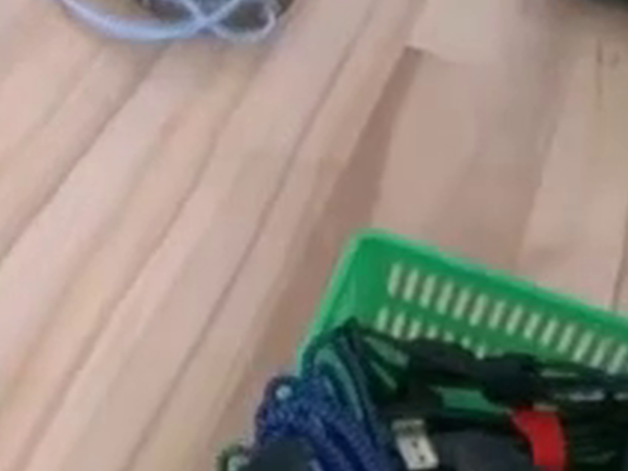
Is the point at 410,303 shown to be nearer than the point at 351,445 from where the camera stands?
No

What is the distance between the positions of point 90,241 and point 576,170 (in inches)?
9.58

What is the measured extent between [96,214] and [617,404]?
23.7 centimetres

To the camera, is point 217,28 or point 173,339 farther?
point 217,28

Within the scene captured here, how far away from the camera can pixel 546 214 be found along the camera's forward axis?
0.468m

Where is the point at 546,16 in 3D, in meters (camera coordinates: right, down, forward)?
(0.135, -0.126, 0.574)

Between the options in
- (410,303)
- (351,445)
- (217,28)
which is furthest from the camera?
(217,28)

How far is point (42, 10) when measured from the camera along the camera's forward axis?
52.4 cm

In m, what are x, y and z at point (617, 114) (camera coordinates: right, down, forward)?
(0.163, -0.064, 0.523)

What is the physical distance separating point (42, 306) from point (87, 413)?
0.056 meters

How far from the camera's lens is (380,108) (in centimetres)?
50.4

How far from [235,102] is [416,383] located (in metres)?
0.205

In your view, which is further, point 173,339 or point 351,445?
point 173,339

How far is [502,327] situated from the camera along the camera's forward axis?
37.5 cm

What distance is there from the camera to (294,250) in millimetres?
435

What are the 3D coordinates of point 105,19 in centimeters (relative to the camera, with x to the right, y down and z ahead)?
(-11.1, -11.3, 51.7)

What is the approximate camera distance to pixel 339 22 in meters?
0.547

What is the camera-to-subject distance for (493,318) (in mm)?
374

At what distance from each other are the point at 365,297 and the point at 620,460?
0.113 m

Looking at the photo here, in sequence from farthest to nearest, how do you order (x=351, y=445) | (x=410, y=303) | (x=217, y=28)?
(x=217, y=28) > (x=410, y=303) > (x=351, y=445)

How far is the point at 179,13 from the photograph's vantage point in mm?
522

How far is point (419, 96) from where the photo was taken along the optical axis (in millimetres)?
513

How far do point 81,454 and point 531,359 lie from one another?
171 millimetres
